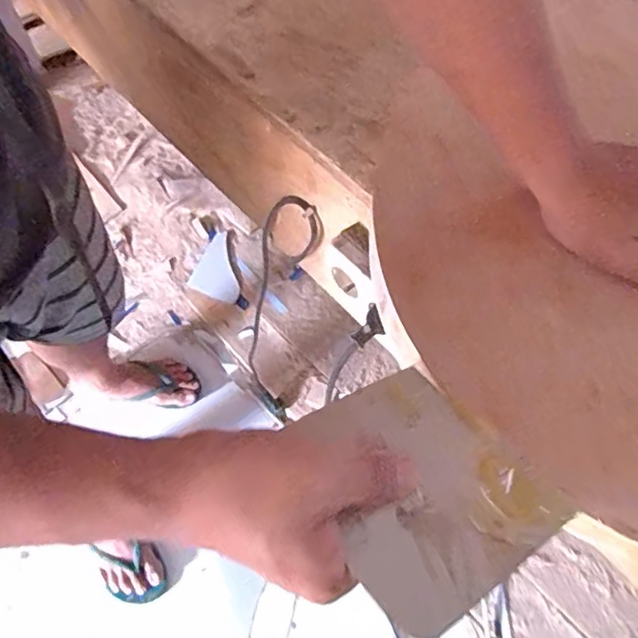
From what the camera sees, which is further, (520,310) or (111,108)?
(111,108)

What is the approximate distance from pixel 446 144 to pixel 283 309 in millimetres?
895

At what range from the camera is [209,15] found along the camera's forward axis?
605 millimetres

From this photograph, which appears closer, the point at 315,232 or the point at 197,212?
the point at 315,232

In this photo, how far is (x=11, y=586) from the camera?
1090 millimetres

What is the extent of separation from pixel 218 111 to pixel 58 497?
0.482m

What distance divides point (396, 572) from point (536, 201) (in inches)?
10.84

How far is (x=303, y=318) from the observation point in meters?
1.316

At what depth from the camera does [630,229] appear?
0.393 m

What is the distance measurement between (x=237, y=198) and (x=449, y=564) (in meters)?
0.574

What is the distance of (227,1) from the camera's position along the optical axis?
617 mm

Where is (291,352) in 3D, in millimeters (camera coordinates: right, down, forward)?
(-60, 74, 1285)

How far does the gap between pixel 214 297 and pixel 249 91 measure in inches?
32.07

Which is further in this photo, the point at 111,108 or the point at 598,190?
the point at 111,108

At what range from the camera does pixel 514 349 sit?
0.383 meters

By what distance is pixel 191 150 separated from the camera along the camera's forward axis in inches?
30.11

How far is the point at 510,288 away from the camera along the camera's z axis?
0.401m

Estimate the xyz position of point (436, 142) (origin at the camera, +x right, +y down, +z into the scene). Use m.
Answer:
(0.095, -0.142, 0.460)

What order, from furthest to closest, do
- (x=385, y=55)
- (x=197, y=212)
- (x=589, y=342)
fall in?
(x=197, y=212), (x=385, y=55), (x=589, y=342)

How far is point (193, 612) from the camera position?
104.3 centimetres

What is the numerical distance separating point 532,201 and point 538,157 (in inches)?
1.21

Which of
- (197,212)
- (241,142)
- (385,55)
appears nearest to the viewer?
(385,55)

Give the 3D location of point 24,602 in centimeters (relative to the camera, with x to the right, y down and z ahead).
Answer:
(-53.1, 51.0, 107.5)
